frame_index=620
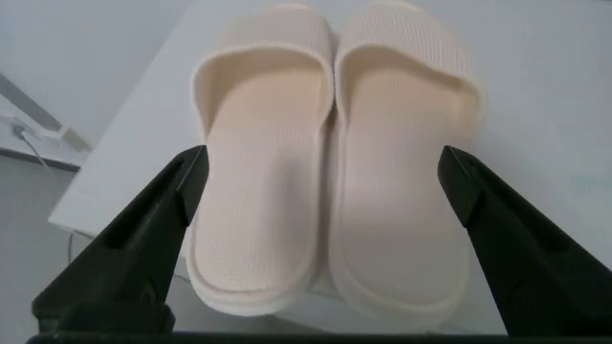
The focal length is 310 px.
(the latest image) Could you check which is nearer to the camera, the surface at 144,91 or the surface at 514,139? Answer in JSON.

{"estimate": "surface at 514,139"}

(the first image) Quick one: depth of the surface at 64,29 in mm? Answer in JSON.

{"estimate_mm": 468}

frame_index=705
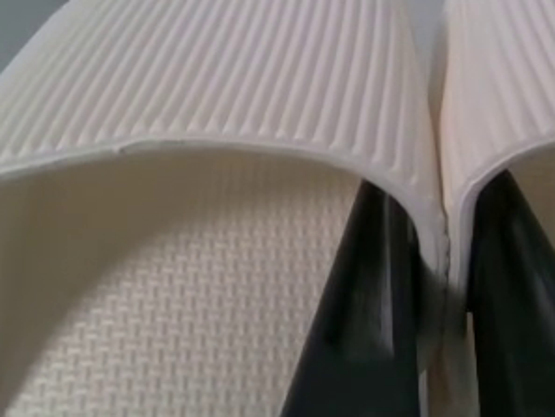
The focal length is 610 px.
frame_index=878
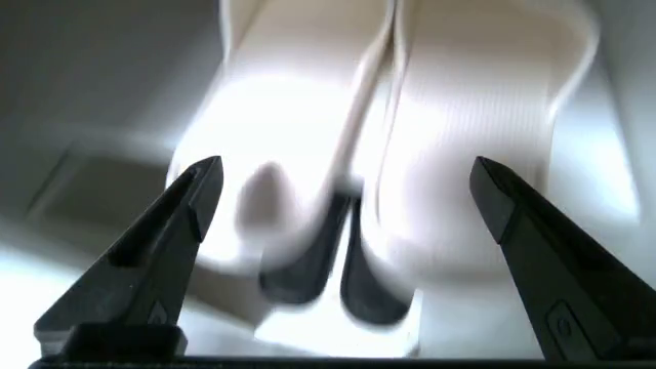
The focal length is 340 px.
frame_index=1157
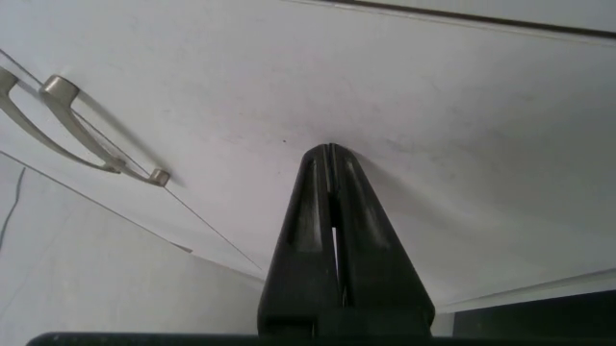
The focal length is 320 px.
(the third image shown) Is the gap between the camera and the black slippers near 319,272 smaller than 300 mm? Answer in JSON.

{"estimate": false}

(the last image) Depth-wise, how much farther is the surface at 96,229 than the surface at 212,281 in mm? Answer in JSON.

{"estimate_mm": 154}

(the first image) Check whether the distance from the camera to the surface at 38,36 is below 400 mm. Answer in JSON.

{"estimate": false}

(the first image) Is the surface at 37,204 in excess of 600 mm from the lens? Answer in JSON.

{"estimate": true}

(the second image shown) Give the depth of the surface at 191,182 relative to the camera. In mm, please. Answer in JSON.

{"estimate_mm": 186}

